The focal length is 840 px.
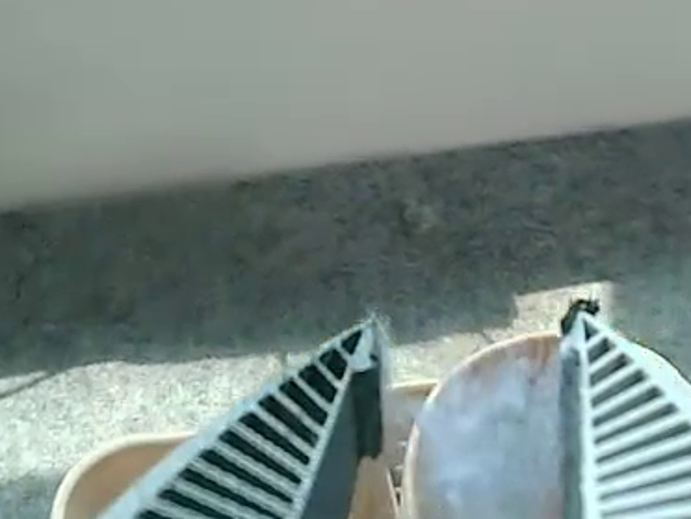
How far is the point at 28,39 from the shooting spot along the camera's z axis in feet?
1.21

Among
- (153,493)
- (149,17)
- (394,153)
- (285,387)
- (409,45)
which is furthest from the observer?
(394,153)

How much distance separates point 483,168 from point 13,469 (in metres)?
0.27

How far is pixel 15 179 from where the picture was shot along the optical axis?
0.43 meters

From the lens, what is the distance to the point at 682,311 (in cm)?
40.5

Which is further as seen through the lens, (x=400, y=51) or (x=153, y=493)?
(x=400, y=51)

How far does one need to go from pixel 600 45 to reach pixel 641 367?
350 mm

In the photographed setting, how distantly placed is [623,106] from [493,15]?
11.5 cm

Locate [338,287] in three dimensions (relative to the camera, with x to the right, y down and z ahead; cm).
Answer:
(-0.3, 1.4, 41.1)

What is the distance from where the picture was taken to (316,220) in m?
0.43

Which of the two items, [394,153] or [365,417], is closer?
[365,417]

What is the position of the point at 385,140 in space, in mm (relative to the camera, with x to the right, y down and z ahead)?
(22, -65, 455)

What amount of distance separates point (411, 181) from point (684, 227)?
0.486 ft

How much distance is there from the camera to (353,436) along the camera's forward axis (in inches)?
4.92

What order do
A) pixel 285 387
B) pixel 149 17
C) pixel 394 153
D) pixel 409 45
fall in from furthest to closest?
pixel 394 153 > pixel 409 45 > pixel 149 17 > pixel 285 387

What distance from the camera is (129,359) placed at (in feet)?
1.27

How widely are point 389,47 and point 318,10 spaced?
43 millimetres

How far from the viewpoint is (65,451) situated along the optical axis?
0.36m

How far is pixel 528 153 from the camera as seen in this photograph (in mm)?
467

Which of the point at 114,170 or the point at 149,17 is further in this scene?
the point at 114,170

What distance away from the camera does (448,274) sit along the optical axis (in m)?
0.42

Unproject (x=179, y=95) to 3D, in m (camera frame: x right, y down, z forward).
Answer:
(-0.079, -0.078, 0.405)

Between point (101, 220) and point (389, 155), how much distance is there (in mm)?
155
